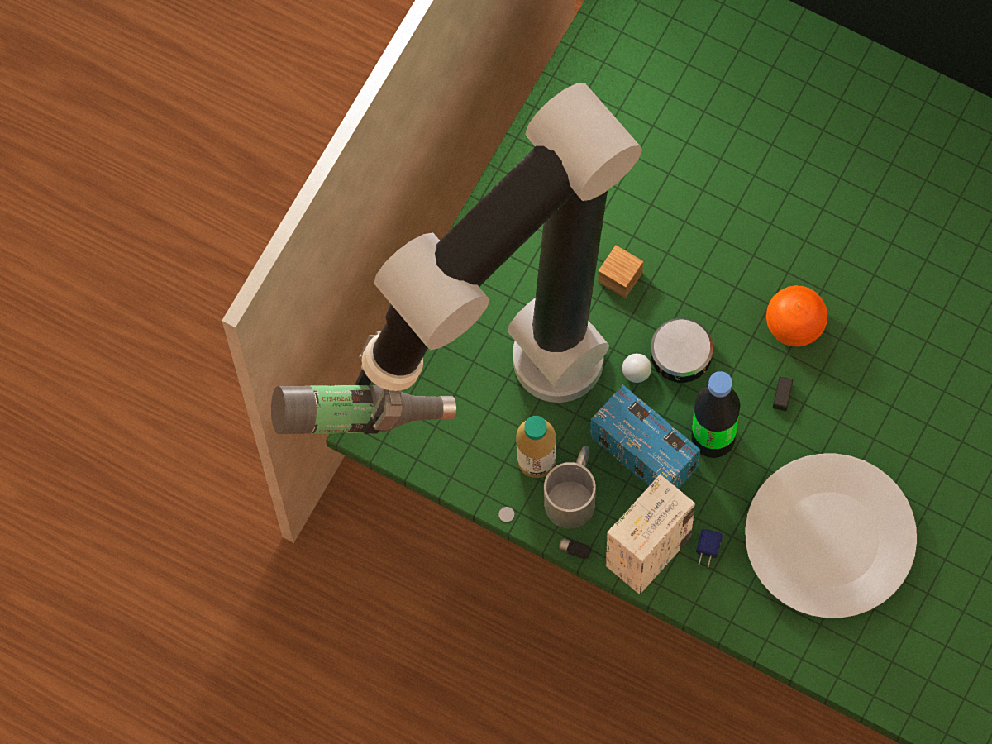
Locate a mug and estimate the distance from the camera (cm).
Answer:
[570, 493], 467.9 cm

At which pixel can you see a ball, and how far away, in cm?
[636, 368], 469.8 cm

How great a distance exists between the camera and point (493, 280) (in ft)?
15.700

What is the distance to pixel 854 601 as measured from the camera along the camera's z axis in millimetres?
4610

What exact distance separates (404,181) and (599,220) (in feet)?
2.276

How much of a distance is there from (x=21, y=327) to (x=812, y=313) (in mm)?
1411

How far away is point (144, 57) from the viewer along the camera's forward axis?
18.386 ft

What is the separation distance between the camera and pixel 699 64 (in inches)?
192.33

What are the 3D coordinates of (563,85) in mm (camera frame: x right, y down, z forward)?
(95, -405, 4879)

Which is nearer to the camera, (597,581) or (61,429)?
(597,581)

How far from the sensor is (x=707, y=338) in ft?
15.466

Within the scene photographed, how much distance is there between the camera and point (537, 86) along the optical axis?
4.879 m

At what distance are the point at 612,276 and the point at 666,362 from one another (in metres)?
0.142

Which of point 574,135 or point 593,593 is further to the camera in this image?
point 593,593

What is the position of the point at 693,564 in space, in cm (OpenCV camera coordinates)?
(26.7, 25.9, 464.7)

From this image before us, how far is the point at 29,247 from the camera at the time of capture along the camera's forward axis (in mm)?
5500

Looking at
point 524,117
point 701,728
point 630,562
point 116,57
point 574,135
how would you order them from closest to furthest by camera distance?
point 574,135
point 630,562
point 524,117
point 701,728
point 116,57

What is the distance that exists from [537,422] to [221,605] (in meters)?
0.926

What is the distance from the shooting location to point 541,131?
13.301 ft
